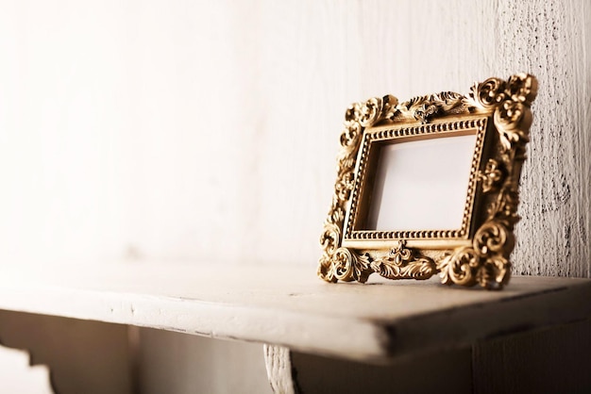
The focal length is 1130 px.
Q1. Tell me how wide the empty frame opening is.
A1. around 7.3 centimetres

